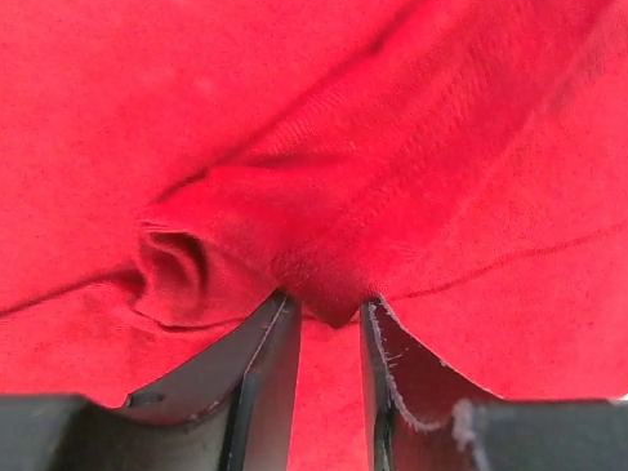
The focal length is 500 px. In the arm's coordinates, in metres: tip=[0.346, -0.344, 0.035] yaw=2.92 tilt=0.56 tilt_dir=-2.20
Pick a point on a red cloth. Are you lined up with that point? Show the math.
Red cloth: at (209, 103)
Spot straight below the gripper: (328, 294)
Offset right in the image ~ -0.030 m
Offset up in the image ~ 0.055 m
Image right, in the arm's axes = (cos(yaw), sin(yaw)) = (cos(2.92), sin(2.92)) = (-0.976, 0.220)
Image up, in the arm's axes = (-sin(yaw), cos(yaw)) = (-0.220, -0.976)
Move = offset right * image right + offset up * image up = -0.030 * (-0.976, 0.220) + 0.055 * (-0.220, -0.976) = (0.017, -0.060) m
Goal = tip + move = (0.346, -0.344) + (0.017, -0.060) = (0.363, -0.404) m
Length of the move = sqrt(0.017**2 + (-0.060)**2) = 0.062 m
Lined up (within 0.02 m)? 0.062 >= 0.02, so no
